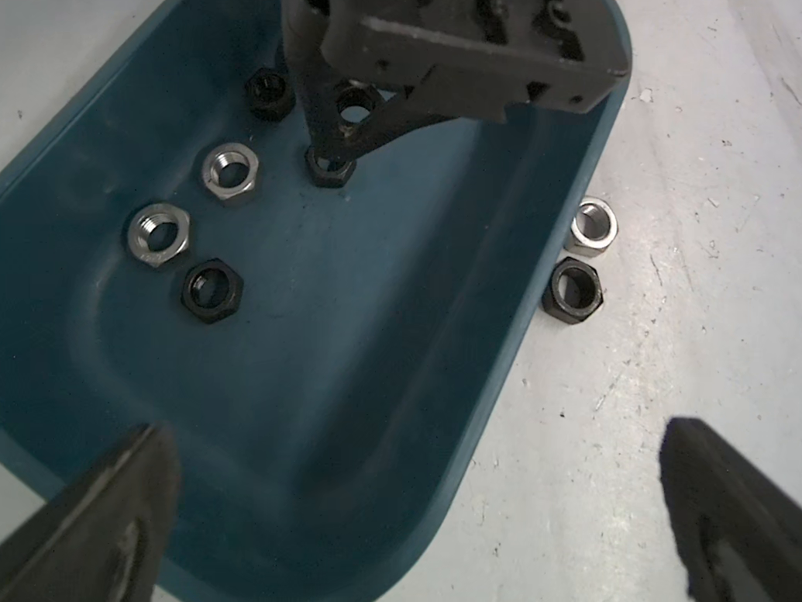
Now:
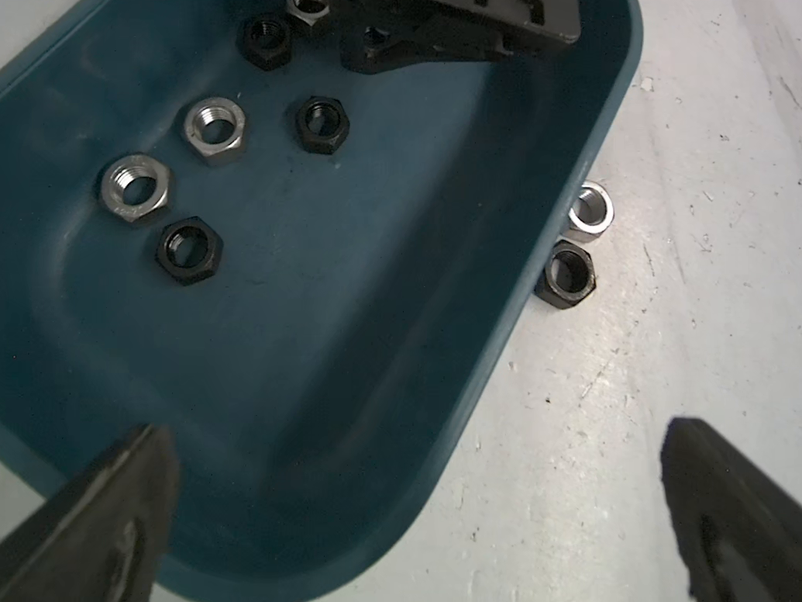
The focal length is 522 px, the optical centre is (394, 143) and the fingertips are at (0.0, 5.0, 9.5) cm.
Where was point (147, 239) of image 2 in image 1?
[173, 282]
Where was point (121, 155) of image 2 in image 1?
[144, 204]
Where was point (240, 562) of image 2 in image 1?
[272, 586]
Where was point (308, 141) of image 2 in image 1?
[318, 177]
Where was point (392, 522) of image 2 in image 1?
[414, 539]
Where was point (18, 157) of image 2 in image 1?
[51, 213]
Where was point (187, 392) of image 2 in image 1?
[216, 426]
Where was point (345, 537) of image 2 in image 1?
[371, 557]
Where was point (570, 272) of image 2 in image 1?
[578, 288]
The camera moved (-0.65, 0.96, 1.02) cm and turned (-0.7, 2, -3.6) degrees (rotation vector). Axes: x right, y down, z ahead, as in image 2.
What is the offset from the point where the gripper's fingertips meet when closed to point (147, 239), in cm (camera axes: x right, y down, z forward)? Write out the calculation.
Match in image 1: (173, 282)
Lens distortion: small, but non-square pixels can throw off triangulation
Depth ≈ 19.6 cm
Right of the camera ≈ -9.3 cm
Down from the camera ≈ 3.4 cm
Offset = (right, down, depth) - fingertips = (-9.3, 3.4, 19.6) - (0.0, 5.0, 9.5) = (-9.3, -1.6, 10.1) cm
Between the fingers? no
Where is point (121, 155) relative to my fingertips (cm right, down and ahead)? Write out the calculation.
Match in image 1: (144, 204)
Lens distortion: small, but non-square pixels can throw off triangulation
Depth ≈ 20.1 cm
Right of the camera = (x - centre x) * depth / focal length = (121 - 394) * 20.1 / 522 = -10.5 cm
Down from the camera = (y - centre y) * depth / focal length = (155 - 143) * 20.1 / 522 = 0.5 cm
Offset = (right, down, depth) - fingertips = (-10.5, 0.5, 20.1) - (0.0, 5.0, 9.5) = (-10.5, -4.5, 10.6) cm
Between the fingers? no
